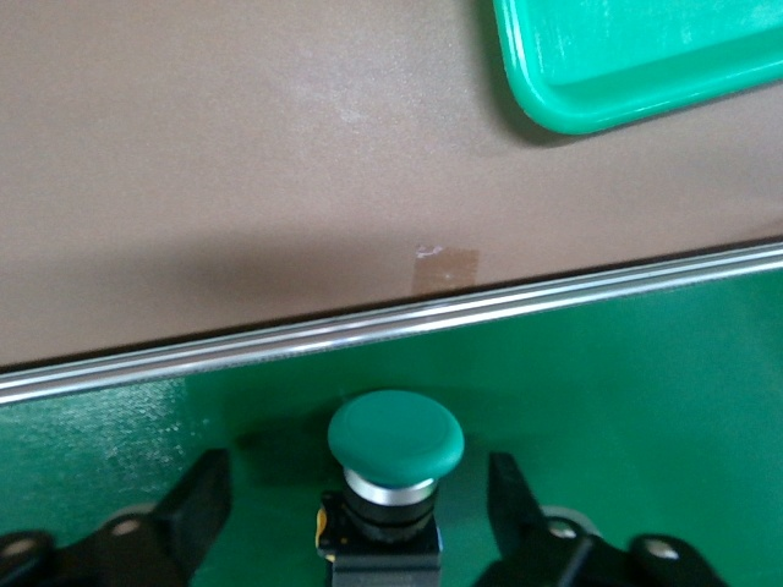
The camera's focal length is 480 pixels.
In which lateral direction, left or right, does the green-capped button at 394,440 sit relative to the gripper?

Easy: right.

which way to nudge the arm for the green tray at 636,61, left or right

I'd say right.

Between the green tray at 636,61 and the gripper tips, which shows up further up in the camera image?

The green tray at 636,61 is further up in the camera image.

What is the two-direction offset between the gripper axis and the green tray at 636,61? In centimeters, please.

You'd move 11.8 centimeters to the right and 15.7 centimeters up.

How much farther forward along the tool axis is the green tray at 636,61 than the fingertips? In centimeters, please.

That'd be 6.0 centimeters.

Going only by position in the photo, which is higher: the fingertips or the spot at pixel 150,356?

In the photo, the spot at pixel 150,356 appears higher than the fingertips.

